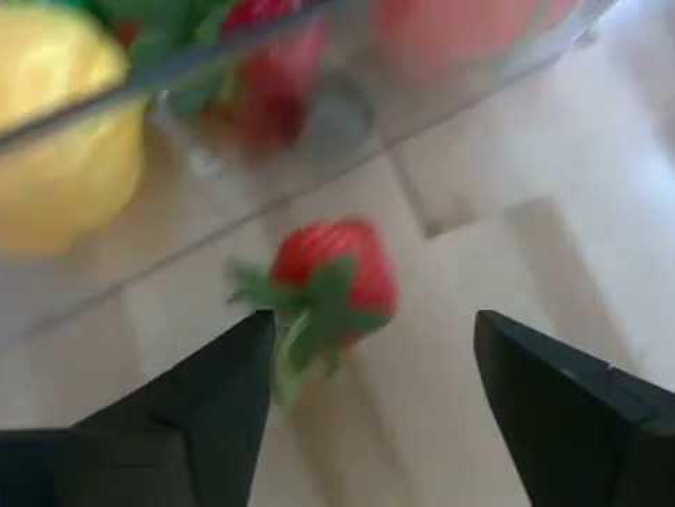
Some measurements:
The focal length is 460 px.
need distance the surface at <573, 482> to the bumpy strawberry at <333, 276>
~2.4in
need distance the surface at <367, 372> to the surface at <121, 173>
~3.2in
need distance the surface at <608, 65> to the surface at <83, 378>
~7.6in
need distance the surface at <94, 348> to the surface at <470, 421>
~4.1in
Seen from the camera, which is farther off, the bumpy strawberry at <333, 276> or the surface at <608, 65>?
the surface at <608, 65>
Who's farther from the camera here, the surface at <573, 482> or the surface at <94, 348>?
the surface at <94, 348>
